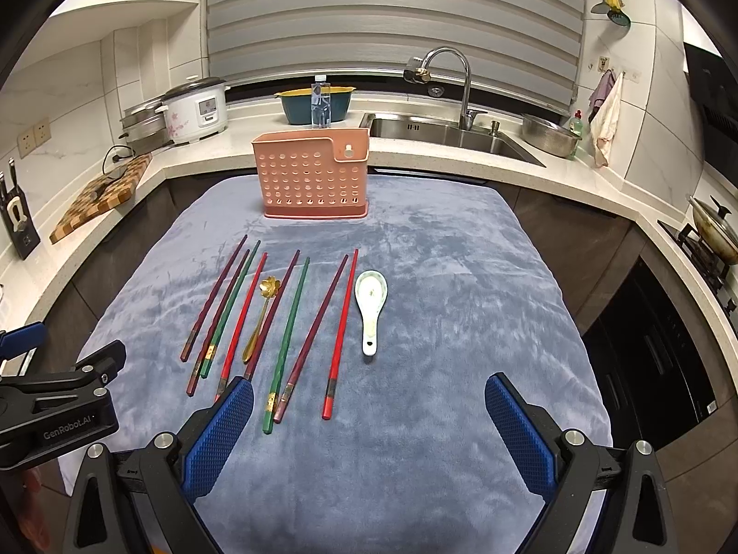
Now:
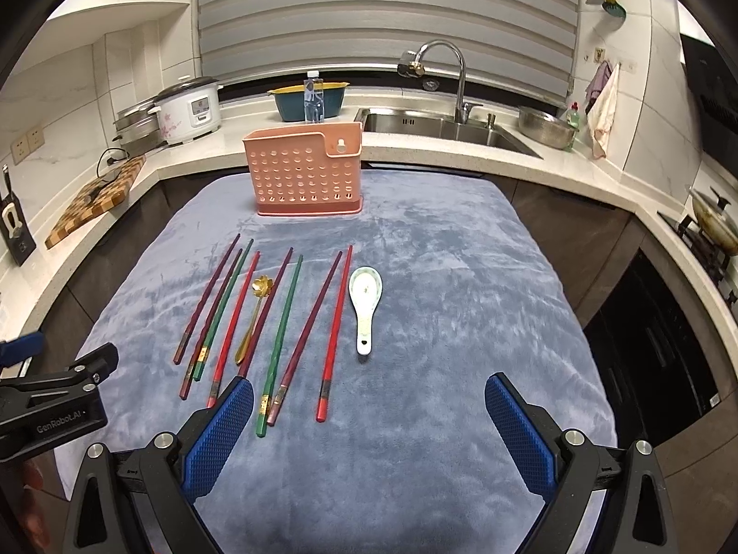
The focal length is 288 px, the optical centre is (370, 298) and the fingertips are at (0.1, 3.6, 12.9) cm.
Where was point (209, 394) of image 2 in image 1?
[216, 391]
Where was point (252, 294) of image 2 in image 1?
[259, 295]
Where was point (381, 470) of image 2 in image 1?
[384, 468]
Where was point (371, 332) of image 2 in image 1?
[377, 334]
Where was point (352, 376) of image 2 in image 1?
[357, 376]
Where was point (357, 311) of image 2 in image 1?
[363, 313]
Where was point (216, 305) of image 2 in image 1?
[224, 303]
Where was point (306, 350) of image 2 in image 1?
[313, 350]
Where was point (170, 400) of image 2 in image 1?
[176, 397]
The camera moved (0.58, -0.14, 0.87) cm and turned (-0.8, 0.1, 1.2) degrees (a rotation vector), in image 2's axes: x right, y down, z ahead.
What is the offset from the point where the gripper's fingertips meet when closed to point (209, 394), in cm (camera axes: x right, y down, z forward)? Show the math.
In image 1: (216, 391)
Lens distortion: too large to triangulate
Depth ≈ 23.9 cm
Right of the camera ≈ -15.8 cm
Down from the camera ≈ 9.4 cm
Offset = (right, down, depth) − fingertips = (-15.8, 9.4, 23.9) − (0.1, 3.6, 12.9) = (-15.9, 5.8, 11.0) cm
Would the fingertips close on that exact spot? no
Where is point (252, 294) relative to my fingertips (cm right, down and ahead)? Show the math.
In image 1: (259, 295)
Lens distortion: small
With the camera's turn undone = (259, 295) rotated by (0.8, -0.1, -1.2) degrees = (258, 293)
Parallax in x = 258 − 252 = 6 px, too small to triangulate
Depth ≈ 32.9 cm
Right of the camera ≈ -14.4 cm
Down from the camera ≈ -0.5 cm
Offset = (right, down, depth) − fingertips = (-14.4, -0.5, 32.9) − (0.1, 3.6, 12.9) = (-14.5, -4.1, 20.0) cm
Would the fingertips close on that exact spot? no
